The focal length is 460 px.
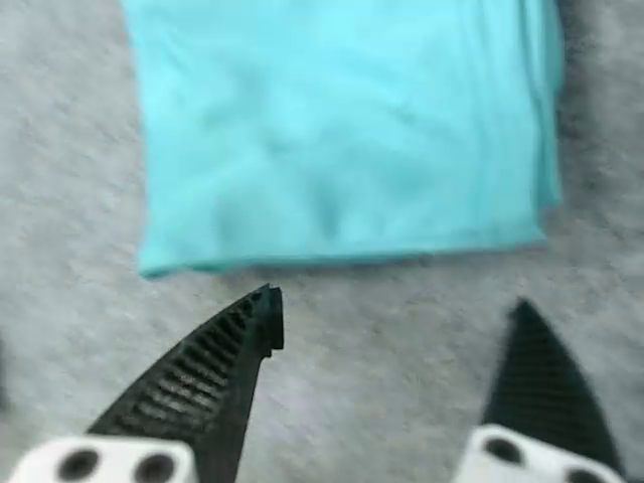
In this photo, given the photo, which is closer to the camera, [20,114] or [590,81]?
[590,81]

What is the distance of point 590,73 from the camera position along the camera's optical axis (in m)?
0.150

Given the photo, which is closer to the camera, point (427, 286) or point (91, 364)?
point (427, 286)

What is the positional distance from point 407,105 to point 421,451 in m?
0.146

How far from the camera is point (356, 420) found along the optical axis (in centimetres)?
21.2

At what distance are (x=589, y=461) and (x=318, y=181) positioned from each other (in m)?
0.126

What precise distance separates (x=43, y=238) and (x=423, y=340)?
241 mm

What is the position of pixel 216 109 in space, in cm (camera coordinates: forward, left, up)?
(18.8, 4.1, 5.2)

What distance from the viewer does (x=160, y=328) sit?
0.846 feet

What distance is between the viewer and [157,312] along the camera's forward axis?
0.843ft

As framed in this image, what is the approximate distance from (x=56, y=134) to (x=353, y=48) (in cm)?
19.0

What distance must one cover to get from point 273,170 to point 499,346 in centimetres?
11.2

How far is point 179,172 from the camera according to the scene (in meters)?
0.190

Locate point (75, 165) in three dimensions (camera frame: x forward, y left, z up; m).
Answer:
(0.266, 0.138, 0.040)

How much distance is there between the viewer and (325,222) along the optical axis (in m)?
0.176

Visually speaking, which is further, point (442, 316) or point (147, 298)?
point (147, 298)

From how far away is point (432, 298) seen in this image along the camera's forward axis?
0.187 meters

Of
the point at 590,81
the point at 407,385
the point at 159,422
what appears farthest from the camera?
the point at 407,385

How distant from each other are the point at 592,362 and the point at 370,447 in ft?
0.332

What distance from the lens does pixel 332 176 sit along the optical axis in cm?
17.5

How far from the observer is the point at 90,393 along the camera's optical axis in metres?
0.292

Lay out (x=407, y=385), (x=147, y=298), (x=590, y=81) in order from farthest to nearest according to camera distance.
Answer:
(x=147, y=298) > (x=407, y=385) > (x=590, y=81)

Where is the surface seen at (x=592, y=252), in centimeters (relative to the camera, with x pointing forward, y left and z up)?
(15.9, -9.6, -0.6)
